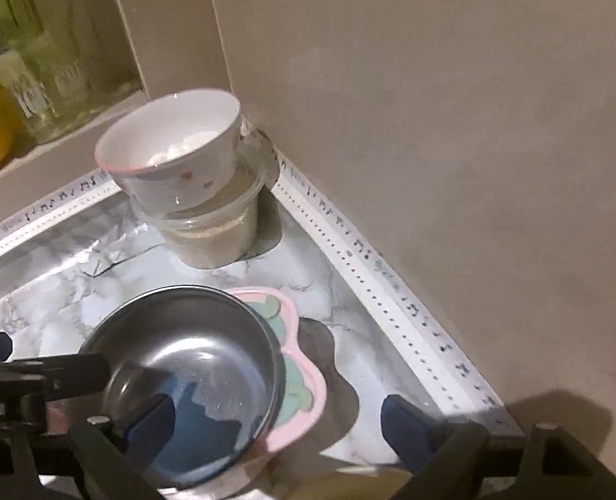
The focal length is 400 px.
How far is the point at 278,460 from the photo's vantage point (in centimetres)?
22.7

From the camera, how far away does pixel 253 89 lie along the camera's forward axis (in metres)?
0.318

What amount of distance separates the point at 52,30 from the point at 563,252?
37.5cm

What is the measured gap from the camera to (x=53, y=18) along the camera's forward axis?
253mm

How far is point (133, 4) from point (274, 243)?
0.246 meters

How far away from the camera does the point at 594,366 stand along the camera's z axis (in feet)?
0.369

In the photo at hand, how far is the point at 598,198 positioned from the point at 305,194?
0.230 metres

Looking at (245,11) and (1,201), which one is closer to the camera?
(245,11)

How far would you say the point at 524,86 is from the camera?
0.337ft

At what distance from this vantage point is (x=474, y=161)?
0.139 meters

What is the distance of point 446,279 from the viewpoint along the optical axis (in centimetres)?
18.8

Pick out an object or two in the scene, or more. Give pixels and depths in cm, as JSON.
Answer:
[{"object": "bench", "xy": [32, 316], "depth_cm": 32.3}, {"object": "pink holder", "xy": [302, 371], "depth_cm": 19.4}]

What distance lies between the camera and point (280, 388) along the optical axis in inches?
7.30

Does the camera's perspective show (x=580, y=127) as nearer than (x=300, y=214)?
Yes

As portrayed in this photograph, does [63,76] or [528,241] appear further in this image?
[63,76]

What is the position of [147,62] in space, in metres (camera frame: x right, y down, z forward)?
(-0.135, -0.169, 0.311)

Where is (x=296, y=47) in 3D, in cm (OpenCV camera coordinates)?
(-0.5, -12.1, 22.1)

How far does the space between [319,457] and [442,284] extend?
0.427 feet
